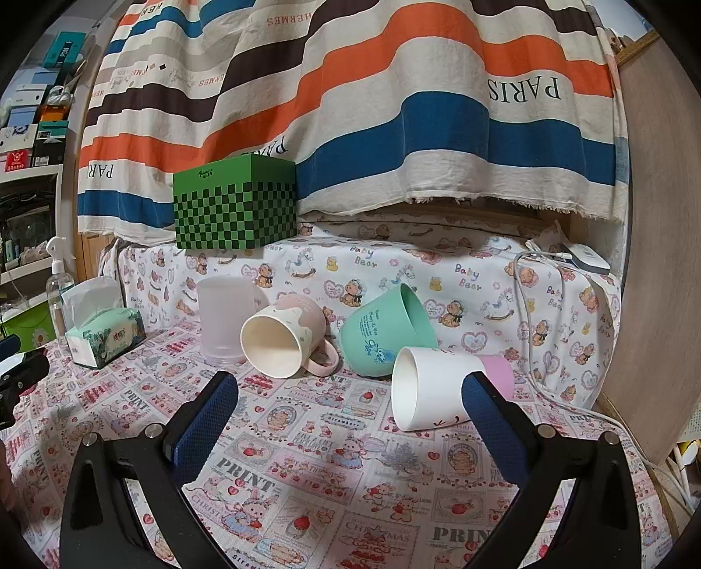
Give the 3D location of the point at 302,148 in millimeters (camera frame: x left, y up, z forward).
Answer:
(81, 245, 398)

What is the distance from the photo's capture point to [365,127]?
302 mm

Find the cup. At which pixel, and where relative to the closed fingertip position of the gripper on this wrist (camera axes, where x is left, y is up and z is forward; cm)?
(386, 335), offset (-3.4, -0.4, 13.7)

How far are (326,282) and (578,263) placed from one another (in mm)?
365

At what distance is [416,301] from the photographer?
33.2cm

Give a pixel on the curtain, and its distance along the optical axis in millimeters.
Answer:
[351, 110], 298 millimeters

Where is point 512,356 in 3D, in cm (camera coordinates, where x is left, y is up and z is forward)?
(-22.4, -8.4, 31.8)

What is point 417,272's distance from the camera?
0.323 metres

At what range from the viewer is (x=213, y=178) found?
32.9 cm

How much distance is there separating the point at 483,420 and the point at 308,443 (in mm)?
180

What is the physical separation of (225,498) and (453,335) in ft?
1.038

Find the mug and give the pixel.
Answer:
(285, 339)

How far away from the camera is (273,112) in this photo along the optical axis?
39.0 cm

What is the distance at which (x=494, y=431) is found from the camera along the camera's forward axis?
0.072 m

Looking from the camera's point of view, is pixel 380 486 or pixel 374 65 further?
pixel 374 65

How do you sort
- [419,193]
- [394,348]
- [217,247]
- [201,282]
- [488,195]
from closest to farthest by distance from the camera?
[419,193], [394,348], [488,195], [201,282], [217,247]

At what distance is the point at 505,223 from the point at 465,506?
0.417m

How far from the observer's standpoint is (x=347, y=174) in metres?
0.338

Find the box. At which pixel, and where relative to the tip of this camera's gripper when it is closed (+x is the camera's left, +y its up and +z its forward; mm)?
[235,205], offset (160, 162, 206)

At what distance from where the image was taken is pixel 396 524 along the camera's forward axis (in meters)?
0.134

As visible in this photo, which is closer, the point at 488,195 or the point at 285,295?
the point at 488,195
